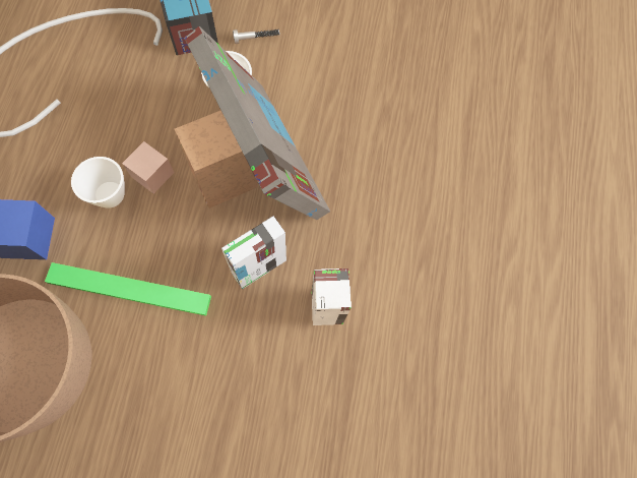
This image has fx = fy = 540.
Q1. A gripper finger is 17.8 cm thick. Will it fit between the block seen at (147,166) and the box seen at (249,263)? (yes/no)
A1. no

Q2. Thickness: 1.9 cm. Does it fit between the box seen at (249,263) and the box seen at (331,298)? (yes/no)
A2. yes

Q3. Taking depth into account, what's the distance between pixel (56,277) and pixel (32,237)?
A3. ~4.5 cm

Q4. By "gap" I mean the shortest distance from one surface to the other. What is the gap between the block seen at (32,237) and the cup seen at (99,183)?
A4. ~3.4 cm

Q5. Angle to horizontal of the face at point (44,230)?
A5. ~90°

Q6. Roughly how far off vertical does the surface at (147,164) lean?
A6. ~90°

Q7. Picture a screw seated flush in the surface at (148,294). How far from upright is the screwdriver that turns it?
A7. ~0°

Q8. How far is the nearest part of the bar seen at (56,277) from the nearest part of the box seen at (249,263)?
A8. ~2.9 cm

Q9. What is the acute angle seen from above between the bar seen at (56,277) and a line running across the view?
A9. ~11°

